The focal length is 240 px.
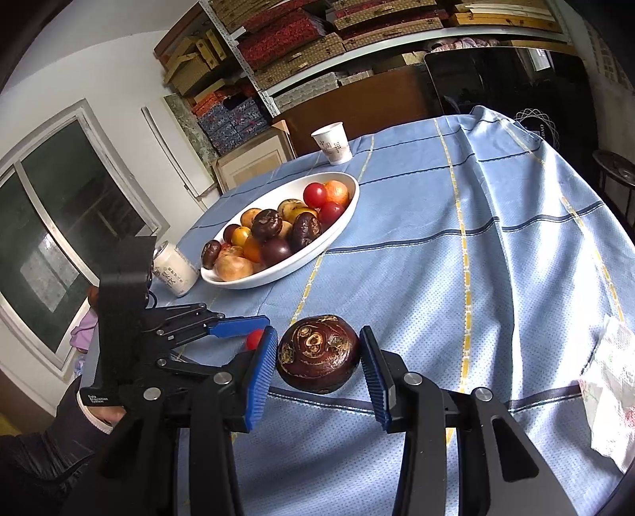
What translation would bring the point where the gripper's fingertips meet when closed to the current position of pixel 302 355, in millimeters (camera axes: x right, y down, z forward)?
(-9, 3, -21)

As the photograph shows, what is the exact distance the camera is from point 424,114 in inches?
37.77

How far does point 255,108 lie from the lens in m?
1.289

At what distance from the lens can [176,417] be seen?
2.36 inches

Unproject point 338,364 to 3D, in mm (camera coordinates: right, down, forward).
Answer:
(9, 43, 106)

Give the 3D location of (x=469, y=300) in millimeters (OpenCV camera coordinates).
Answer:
(115, 23, 161)

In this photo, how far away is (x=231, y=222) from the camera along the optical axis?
0.424 meters

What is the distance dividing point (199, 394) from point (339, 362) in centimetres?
6.4

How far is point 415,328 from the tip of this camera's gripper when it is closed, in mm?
81

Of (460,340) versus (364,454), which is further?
(460,340)

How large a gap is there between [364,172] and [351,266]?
0.792 feet

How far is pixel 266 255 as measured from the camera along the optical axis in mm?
271

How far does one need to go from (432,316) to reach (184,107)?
6.598ft

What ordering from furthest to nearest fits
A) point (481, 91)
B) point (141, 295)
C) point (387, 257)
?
point (481, 91)
point (387, 257)
point (141, 295)

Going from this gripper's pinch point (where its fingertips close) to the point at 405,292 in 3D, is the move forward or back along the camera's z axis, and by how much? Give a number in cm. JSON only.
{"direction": "forward", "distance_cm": 6.8}

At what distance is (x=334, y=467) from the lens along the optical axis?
4.60 inches

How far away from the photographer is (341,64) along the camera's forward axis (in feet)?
3.283

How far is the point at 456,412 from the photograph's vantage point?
6.2 cm

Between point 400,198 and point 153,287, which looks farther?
point 153,287

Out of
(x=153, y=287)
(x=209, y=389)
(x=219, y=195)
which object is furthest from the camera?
(x=219, y=195)

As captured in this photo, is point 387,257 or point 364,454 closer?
point 364,454

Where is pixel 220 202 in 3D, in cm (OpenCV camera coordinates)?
(-32.2, -22.2, 73.1)

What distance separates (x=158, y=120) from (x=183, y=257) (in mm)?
1529

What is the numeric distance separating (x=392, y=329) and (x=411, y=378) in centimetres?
10.5

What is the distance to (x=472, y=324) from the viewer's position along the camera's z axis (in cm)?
14.7

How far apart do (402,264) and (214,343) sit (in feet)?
0.734

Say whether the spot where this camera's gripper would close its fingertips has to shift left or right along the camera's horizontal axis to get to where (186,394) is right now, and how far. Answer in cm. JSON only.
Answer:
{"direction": "left", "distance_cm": 4.8}
